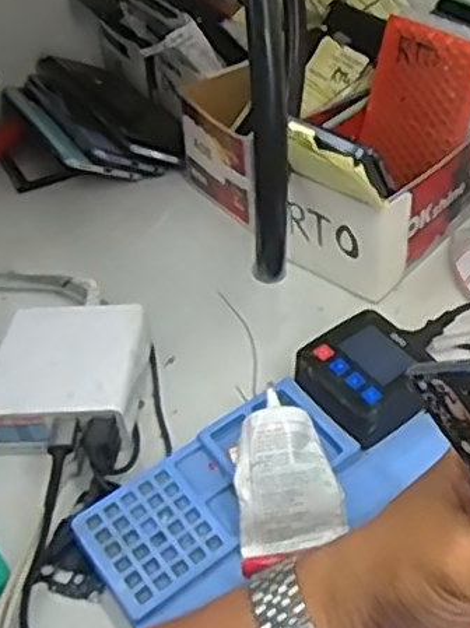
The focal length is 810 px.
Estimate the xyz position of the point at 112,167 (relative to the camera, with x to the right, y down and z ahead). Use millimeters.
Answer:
(-101, -126, 697)

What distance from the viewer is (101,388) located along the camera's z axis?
0.513 metres

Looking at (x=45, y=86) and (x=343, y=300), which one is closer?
(x=343, y=300)

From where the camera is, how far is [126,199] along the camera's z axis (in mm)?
725

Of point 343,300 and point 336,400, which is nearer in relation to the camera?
point 336,400

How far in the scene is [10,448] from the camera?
52.6 centimetres

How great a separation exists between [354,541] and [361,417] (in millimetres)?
127

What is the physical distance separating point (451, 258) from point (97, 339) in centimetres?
27.0

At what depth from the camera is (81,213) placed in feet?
2.380

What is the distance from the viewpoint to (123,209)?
0.724 meters

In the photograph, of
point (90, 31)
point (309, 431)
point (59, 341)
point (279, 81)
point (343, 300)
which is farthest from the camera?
point (90, 31)

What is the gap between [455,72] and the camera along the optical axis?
1.832ft

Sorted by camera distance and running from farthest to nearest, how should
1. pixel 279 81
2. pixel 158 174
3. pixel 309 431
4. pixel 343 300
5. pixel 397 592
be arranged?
pixel 158 174 > pixel 343 300 > pixel 309 431 > pixel 279 81 > pixel 397 592

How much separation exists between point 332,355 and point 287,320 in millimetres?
89

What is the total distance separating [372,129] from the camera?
62.5 centimetres

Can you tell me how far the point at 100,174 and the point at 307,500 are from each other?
0.381m

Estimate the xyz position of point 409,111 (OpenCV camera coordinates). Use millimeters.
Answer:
(132, -155, 593)

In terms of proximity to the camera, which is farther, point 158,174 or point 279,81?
point 158,174

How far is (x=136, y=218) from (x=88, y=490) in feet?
0.906

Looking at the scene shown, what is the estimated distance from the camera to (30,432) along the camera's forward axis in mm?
524

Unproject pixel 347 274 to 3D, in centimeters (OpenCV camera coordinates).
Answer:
(8.3, -3.0, 59.2)

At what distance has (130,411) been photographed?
542mm

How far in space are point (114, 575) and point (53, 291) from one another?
22.8 cm
